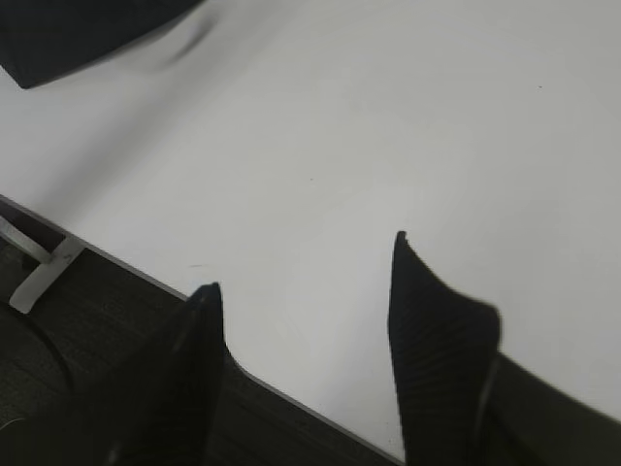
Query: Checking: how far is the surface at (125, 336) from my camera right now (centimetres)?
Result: 113.6 cm
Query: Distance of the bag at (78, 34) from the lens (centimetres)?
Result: 46.9 cm
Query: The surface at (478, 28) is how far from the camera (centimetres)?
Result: 54.1 cm
